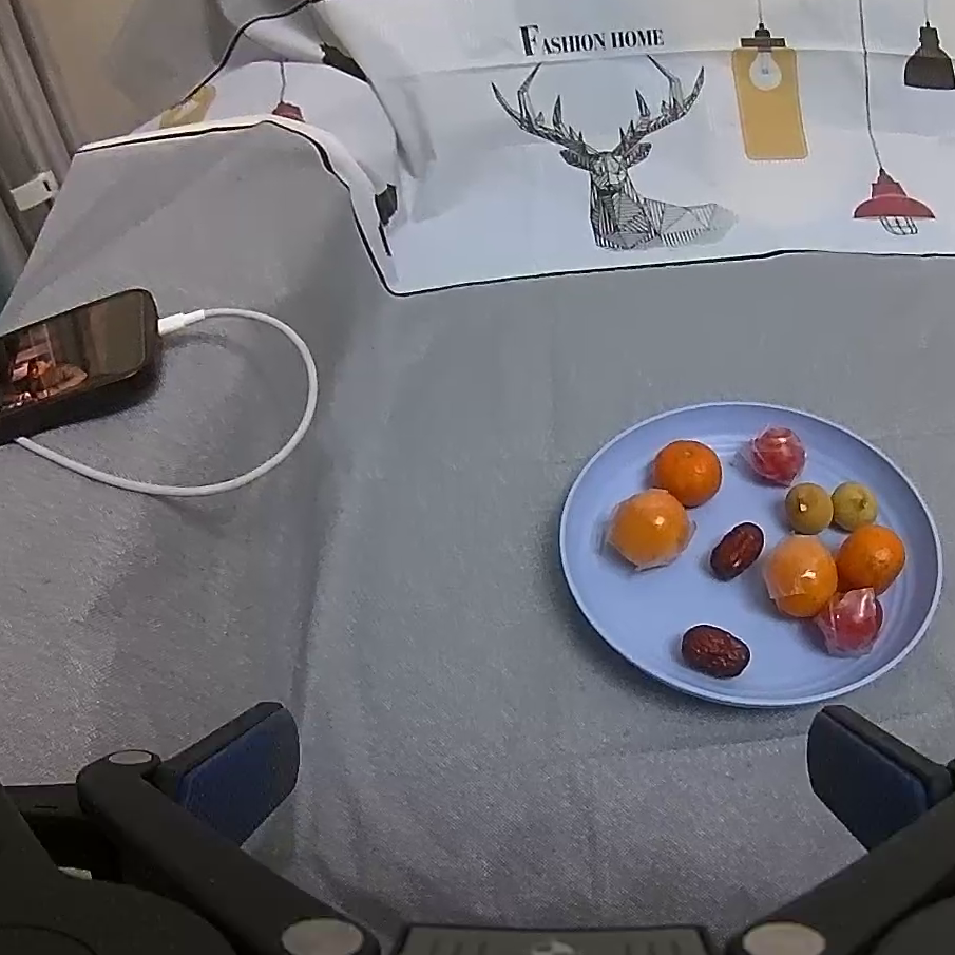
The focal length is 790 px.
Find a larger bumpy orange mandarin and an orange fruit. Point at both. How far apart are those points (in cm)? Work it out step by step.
Larger bumpy orange mandarin: at (648, 524), depth ≈ 38.7 cm
Orange fruit: at (684, 468), depth ≈ 41.7 cm
Offset in the image plane ≈ 3.8 cm
Depth offset = 41.7 - 38.7 = 3.0 cm
Total distance = √(offset in the image plane² + depth offset²) = √(3.8² + 3.0²) = 4.8 cm
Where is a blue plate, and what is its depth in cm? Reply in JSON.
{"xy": [643, 610], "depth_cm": 38.5}
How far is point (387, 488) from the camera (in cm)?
46.2
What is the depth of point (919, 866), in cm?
7.0
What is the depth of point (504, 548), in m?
0.42
